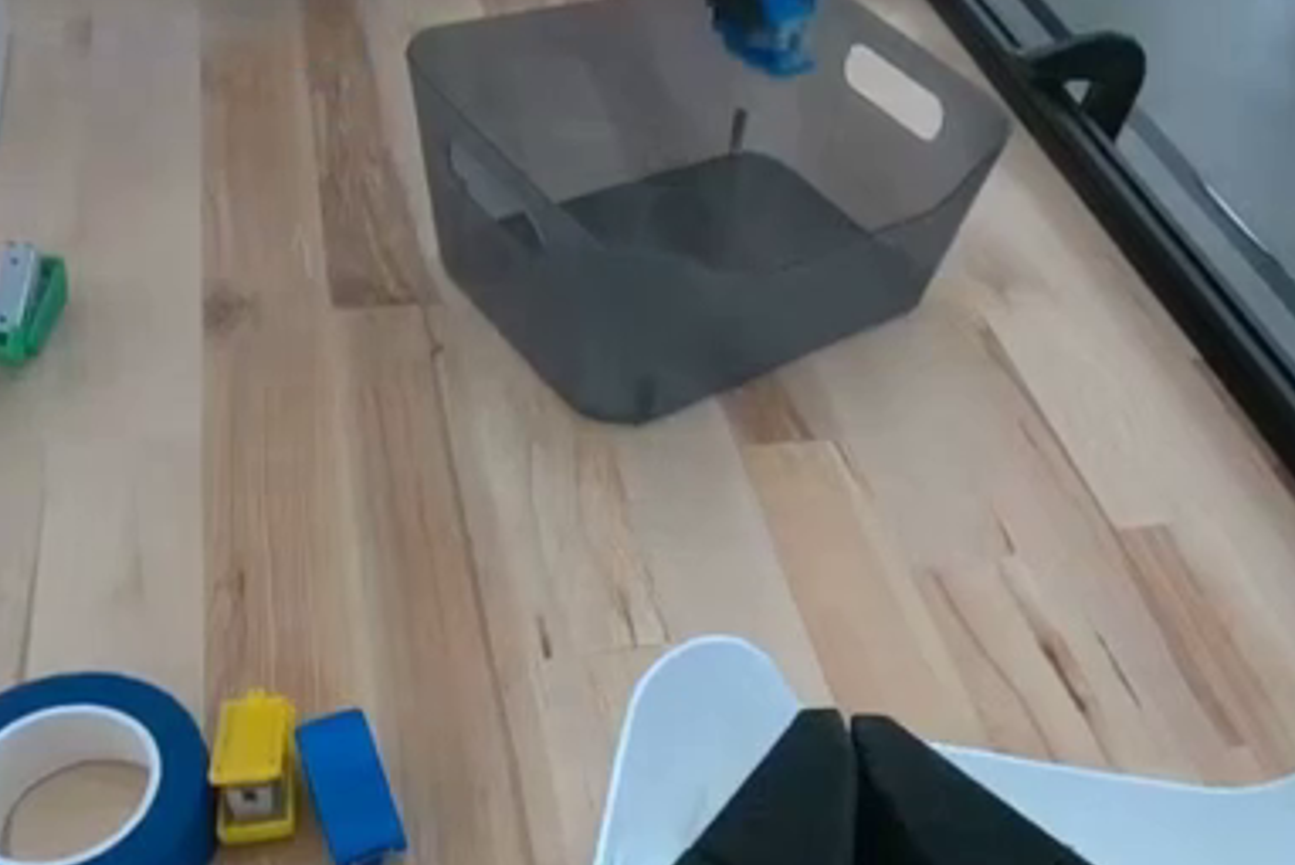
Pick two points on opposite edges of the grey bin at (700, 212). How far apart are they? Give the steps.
Actual size ≈ 21.2 cm
Opposite edges: (438, 241), (1003, 147)
Apparent size = √((1003 - 438)² + (241 - 147)²) = 573 px
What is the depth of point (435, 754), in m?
0.30
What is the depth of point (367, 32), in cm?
52.4
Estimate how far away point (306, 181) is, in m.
0.45
